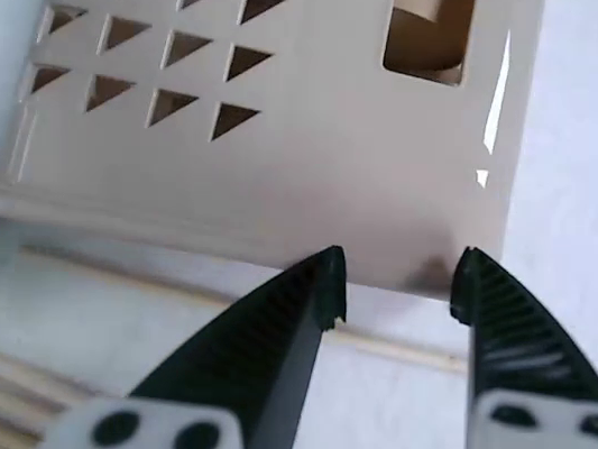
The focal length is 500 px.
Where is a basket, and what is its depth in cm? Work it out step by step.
Pixel: (290, 183)
Edge pixels: (42, 26), (525, 110)
Span in pixels = sqrt((525 - 42)^2 + (110 - 26)^2) = 490 px
True span ≈ 14.3 cm
Distance from the camera = focal length * true span / span in pixels = 500 * 14.3 / 490 = 14.6 cm
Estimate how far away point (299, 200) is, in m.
0.141
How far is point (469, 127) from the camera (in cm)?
14.6
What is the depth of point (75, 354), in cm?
17.0
